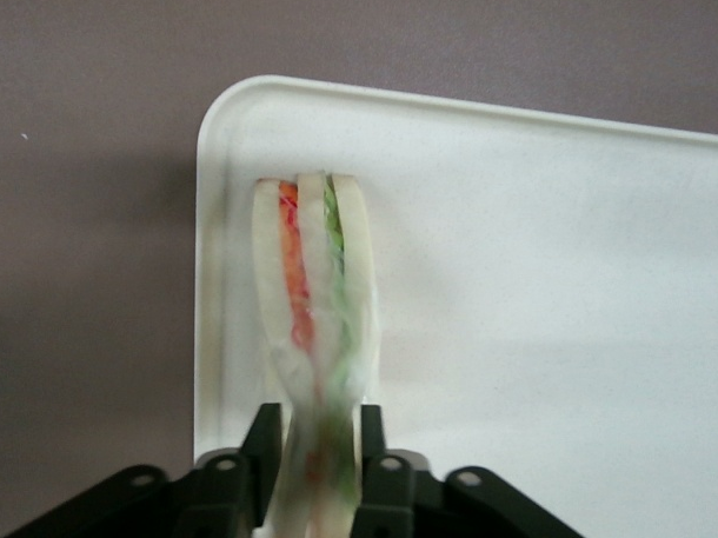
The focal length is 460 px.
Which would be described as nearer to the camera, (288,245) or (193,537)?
(193,537)

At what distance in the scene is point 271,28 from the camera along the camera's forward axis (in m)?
0.204

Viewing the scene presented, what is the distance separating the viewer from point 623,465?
0.270m

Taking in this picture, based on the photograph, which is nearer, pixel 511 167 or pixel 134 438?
pixel 511 167

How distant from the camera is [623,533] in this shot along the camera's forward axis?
28.7cm

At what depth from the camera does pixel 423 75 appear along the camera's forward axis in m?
0.210

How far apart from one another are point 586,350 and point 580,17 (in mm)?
163

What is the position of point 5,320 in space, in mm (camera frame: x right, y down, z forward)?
(-189, 28, 240)

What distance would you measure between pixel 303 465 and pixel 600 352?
18.0 centimetres

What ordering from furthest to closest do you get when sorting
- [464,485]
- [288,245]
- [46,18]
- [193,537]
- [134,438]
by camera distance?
[134,438]
[46,18]
[288,245]
[464,485]
[193,537]

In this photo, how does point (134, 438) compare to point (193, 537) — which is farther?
point (134, 438)

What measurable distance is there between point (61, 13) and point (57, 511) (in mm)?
205

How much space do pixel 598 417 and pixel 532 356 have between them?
5.9cm

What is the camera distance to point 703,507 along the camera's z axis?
0.281m

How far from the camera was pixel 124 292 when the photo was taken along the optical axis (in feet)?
0.778

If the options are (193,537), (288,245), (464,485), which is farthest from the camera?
(288,245)

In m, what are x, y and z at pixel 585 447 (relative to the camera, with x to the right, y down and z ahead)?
(0.134, 0.106, 0.266)

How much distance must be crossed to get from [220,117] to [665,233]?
8.83 inches

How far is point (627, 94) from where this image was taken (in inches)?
8.38

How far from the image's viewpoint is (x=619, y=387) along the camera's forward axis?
0.832 ft

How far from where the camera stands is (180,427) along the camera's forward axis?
0.261m

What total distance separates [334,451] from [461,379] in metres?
0.120

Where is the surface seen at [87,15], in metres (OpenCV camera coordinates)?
(-0.119, -0.111, 0.201)
